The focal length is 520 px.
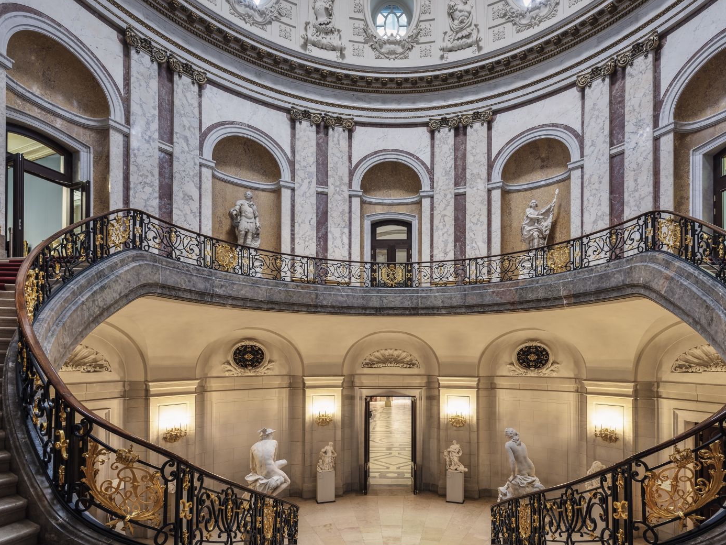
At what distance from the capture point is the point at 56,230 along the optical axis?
1239 cm

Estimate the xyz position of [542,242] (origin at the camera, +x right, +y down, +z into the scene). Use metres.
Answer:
(4.67, -0.78, 13.41)

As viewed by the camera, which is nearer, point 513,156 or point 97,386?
point 97,386

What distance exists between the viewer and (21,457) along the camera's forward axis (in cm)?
392

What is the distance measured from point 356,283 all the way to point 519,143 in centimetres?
581

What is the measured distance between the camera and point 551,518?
523 cm

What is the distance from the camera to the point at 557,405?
12.0 metres

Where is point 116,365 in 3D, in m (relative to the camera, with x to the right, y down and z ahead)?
(-4.91, 1.86, 10.81)

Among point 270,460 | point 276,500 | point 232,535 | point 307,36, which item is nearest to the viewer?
point 232,535

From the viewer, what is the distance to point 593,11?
12.2 m

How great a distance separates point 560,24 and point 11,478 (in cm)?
1413

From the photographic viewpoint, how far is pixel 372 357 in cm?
1358

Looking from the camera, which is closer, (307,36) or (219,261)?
(219,261)

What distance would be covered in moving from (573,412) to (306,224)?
8.28m

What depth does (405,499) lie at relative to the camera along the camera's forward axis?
12.7 meters

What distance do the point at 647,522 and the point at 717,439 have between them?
0.79m

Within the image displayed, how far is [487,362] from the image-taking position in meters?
12.9

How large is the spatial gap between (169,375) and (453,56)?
1155 cm

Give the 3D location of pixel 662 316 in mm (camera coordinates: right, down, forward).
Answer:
(5201, 765, 8812)

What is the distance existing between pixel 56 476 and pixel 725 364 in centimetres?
974

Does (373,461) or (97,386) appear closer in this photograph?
(97,386)

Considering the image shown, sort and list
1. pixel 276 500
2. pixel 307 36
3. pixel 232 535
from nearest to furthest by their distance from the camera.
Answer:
pixel 232 535 < pixel 276 500 < pixel 307 36

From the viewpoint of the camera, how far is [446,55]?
15349mm
